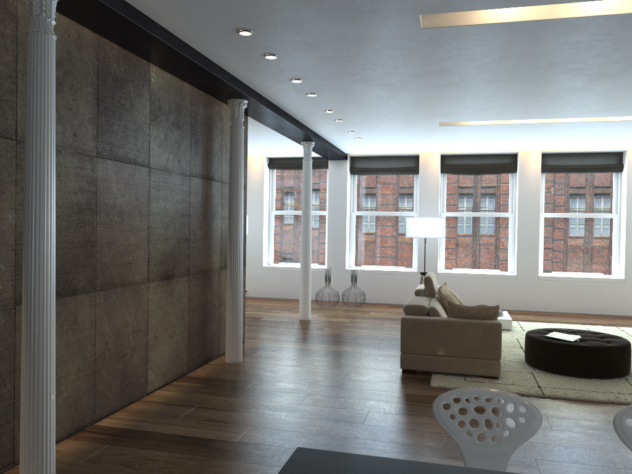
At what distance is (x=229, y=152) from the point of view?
6049mm

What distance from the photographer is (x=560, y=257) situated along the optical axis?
10.4 metres

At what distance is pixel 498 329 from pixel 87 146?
13.4ft

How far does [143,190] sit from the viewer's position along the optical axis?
469 centimetres

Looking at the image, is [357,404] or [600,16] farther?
[357,404]

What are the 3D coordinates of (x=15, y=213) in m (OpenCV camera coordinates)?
(-1.83, -0.14, 3.33)

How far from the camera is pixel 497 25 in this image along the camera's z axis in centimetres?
399

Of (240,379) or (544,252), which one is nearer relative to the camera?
(240,379)

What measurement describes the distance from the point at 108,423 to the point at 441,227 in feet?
22.4

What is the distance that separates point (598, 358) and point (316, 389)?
9.44ft

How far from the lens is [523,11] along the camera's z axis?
390 cm

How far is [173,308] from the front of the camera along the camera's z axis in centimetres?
522

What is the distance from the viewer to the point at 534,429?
2.18 metres

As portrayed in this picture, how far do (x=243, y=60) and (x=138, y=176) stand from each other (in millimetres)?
1402

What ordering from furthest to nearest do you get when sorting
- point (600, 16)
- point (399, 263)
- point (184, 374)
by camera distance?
point (399, 263), point (184, 374), point (600, 16)

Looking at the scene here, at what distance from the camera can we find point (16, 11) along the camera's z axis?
331 cm

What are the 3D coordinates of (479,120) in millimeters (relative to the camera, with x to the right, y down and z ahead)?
(2226, -1581, 7437)

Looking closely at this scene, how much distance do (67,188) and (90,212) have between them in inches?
11.5

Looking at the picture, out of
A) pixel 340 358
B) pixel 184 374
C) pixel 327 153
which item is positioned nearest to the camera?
pixel 184 374

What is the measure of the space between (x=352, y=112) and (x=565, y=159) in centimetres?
541

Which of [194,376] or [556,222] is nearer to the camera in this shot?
[194,376]

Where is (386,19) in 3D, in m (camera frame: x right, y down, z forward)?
(0.50, -1.55, 3.90)

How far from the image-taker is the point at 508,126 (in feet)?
25.6
